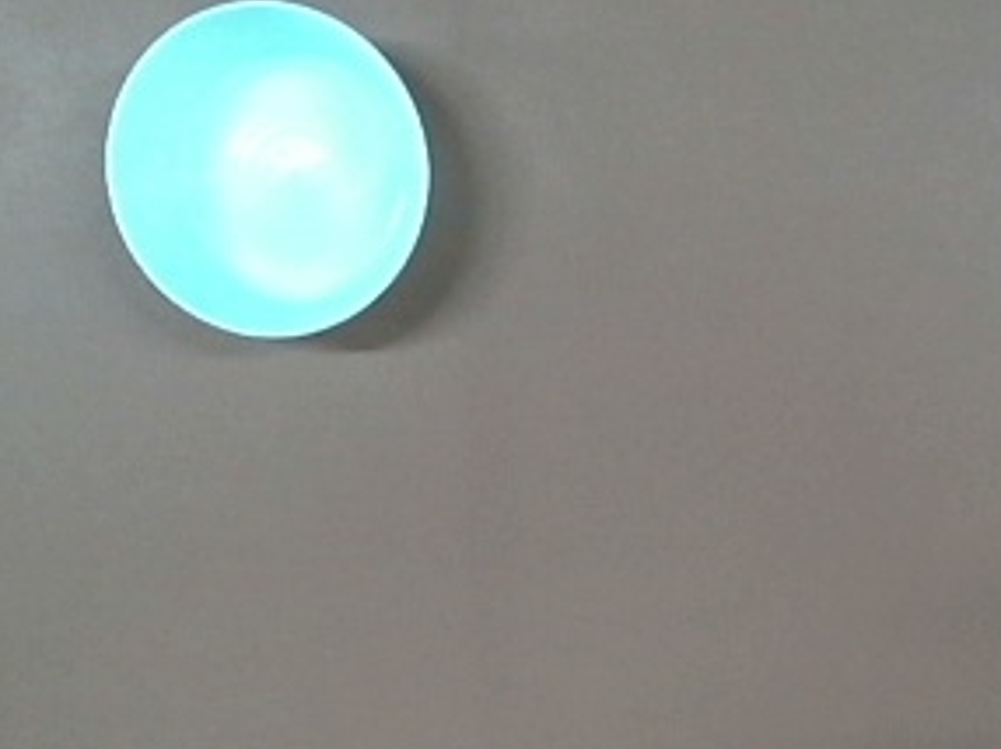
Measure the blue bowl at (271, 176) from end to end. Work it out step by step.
Physical size ≈ 12.1 cm
Edge pixels: (267, 1), (267, 337)
Apparent size = 337 - 1 = 336 px
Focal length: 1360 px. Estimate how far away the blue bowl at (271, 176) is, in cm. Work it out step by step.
Distance from the camera = focal length · physical size / apparent size = 1360 · 12.1 / 336 = 49.0 cm
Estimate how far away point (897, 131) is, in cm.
52.8
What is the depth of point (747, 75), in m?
0.525
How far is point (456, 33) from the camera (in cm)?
52.6
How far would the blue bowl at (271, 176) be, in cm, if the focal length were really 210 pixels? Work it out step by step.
Distance from the camera = focal length · physical size / apparent size = 210 · 12.1 / 336 = 7.6 cm
